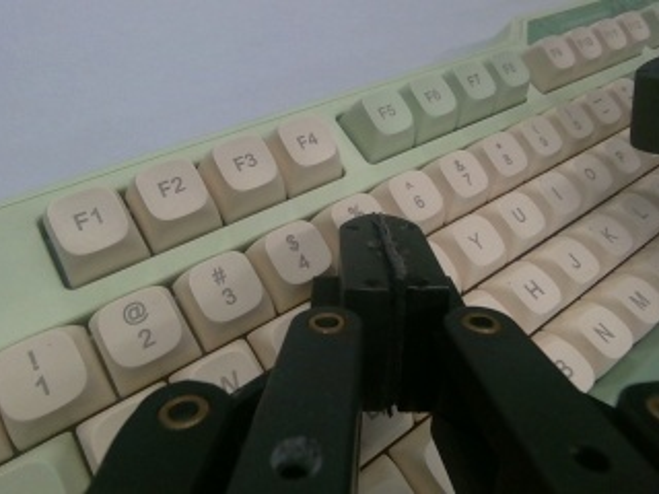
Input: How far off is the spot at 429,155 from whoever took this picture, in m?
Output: 0.137 metres
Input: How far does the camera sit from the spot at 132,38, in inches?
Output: 7.2 inches
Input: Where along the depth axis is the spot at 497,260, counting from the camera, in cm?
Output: 12.0 centimetres
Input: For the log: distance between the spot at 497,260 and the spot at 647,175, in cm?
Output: 8.3 centimetres
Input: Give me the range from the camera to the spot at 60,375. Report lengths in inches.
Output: 3.2 inches
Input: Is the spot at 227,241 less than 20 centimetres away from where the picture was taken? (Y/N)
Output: Y
